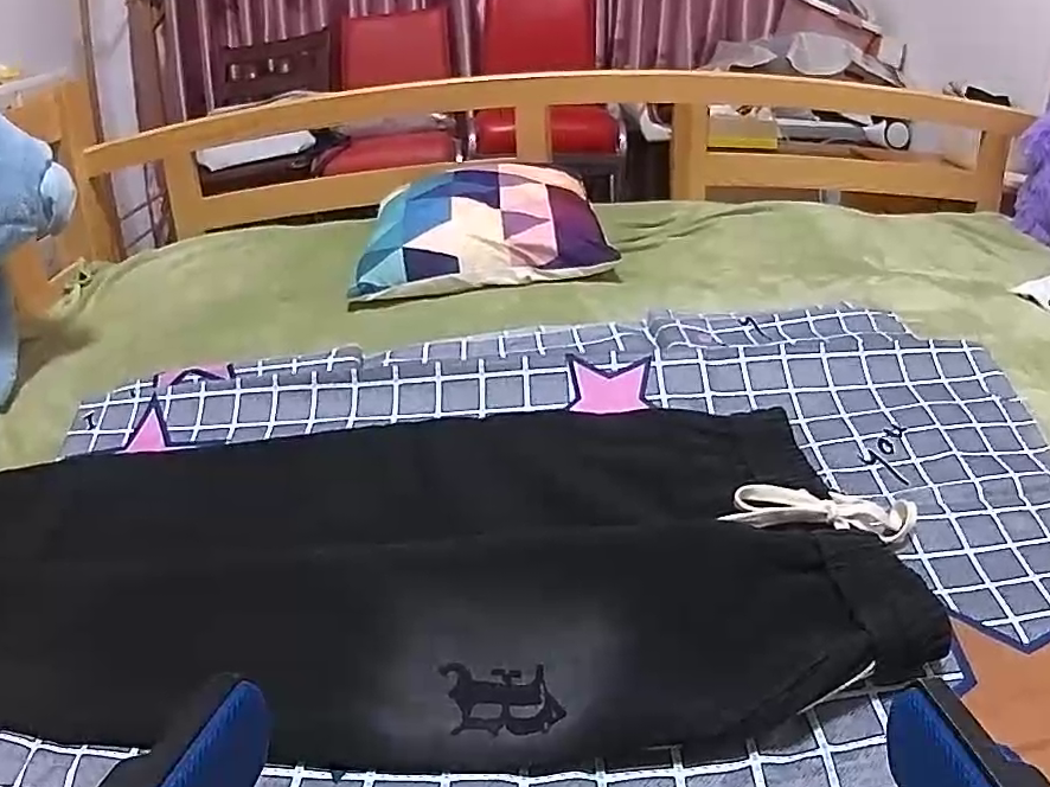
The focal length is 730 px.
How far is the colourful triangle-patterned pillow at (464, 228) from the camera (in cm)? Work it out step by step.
Actual size: about 32.4 cm
Opposite edges: (367, 239), (595, 214)
Size in pixels = sqrt((595 - 367)^2 + (239 - 214)^2) = 229 px
Depth = focal length * actual size / size in pixels = 730 * 32.4 / 229 = 103.3 cm
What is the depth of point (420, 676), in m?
0.41
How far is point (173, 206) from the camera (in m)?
1.15
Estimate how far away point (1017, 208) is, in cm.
123.5
